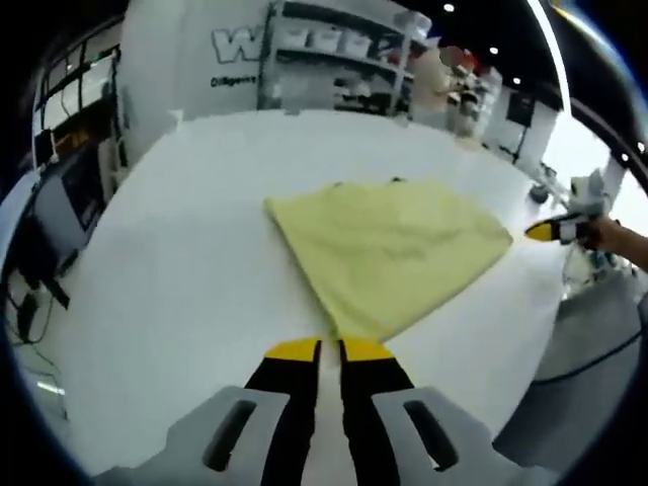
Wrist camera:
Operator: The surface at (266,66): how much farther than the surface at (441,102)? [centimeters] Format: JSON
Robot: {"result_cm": 40.4}
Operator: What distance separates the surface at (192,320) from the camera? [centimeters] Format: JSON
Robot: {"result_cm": 14.6}
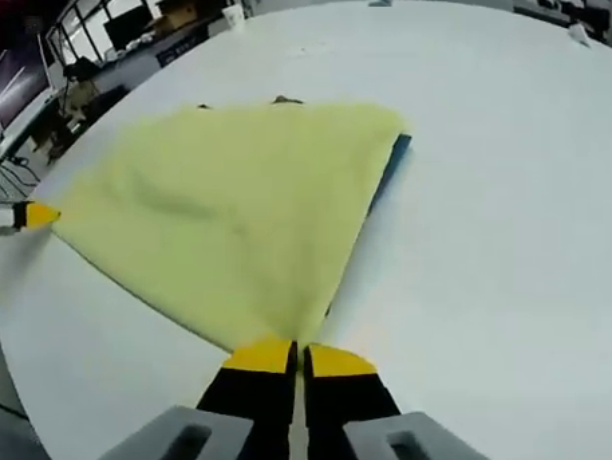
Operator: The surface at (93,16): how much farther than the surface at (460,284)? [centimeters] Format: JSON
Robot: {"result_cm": 269.5}
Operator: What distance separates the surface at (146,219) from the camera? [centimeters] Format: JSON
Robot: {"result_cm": 20.6}
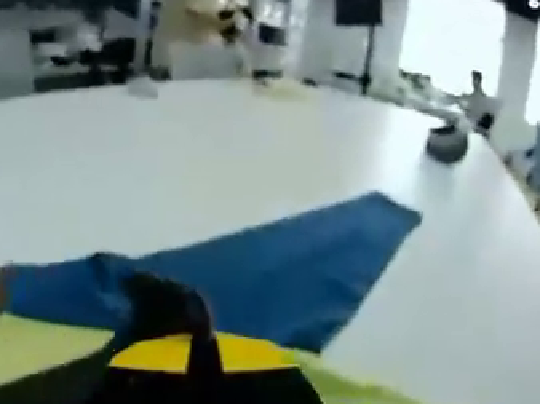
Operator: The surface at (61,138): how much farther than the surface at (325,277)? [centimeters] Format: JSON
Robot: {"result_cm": 18.9}
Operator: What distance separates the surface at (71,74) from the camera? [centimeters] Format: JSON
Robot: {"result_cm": 172.4}
